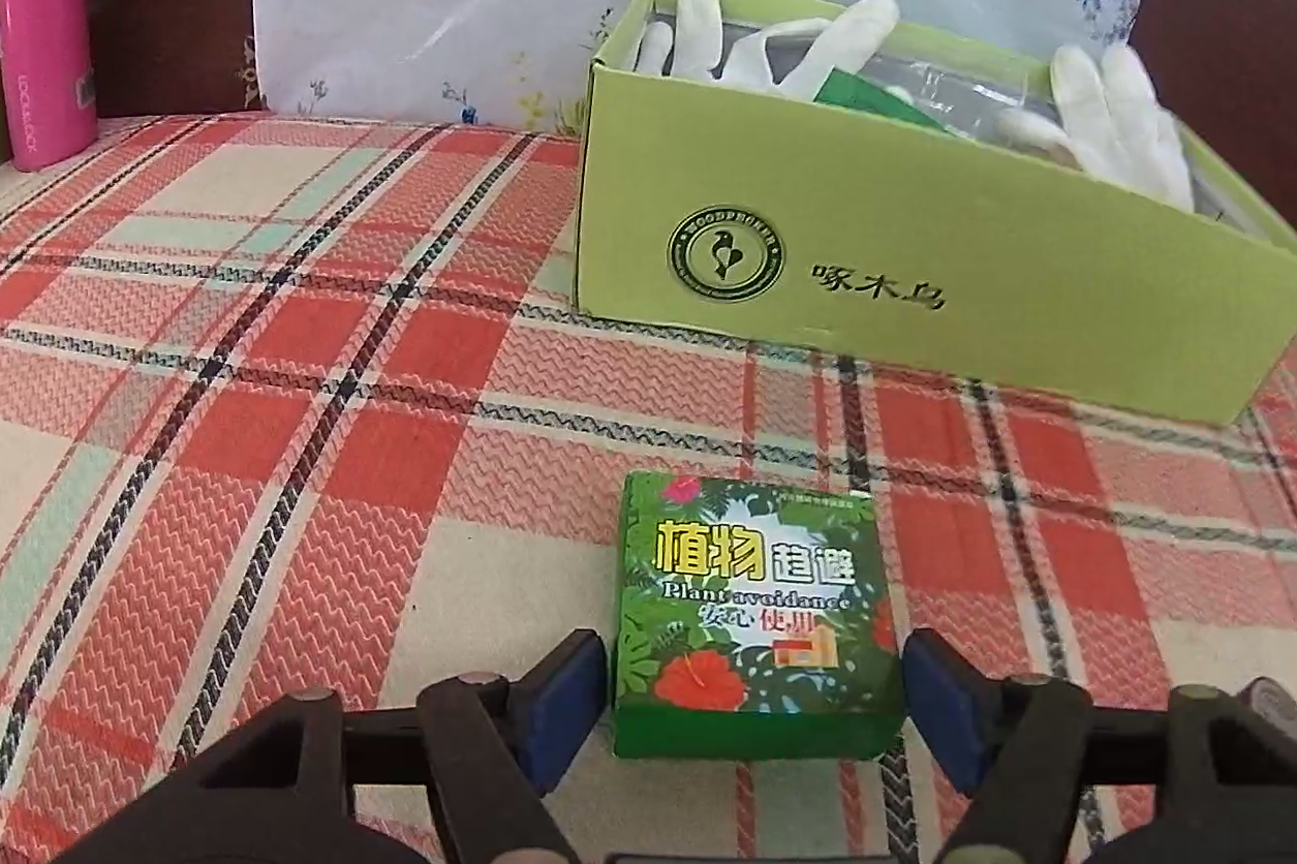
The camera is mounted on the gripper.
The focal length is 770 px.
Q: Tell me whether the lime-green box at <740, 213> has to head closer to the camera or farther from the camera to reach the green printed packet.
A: closer
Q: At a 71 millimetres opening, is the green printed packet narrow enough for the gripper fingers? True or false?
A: true
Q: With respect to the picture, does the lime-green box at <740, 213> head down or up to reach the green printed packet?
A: down
